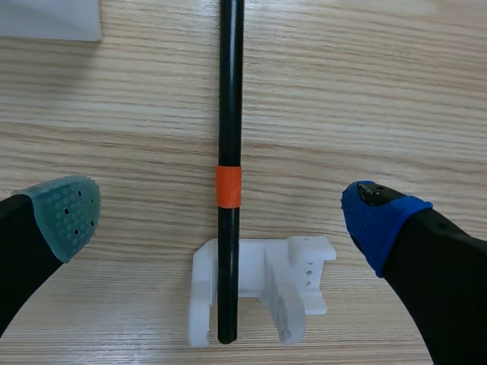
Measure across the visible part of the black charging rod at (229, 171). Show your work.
Actual span ≈ 1.3 cm
Edges: (215, 171), (240, 172)
Span in the image = √((240 − 215)² + (172 − 171)²) = 25 px
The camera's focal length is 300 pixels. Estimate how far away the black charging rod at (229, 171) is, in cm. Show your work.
Distance = focal length × actual span / span in the image = 300 × 1.3 / 25 = 15.6 cm
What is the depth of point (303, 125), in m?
0.178
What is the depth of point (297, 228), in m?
0.199
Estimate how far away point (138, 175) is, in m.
0.176
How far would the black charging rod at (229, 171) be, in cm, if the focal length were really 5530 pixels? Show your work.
Distance = focal length × actual span / span in the image = 5530 × 1.3 / 25 = 287.6 cm
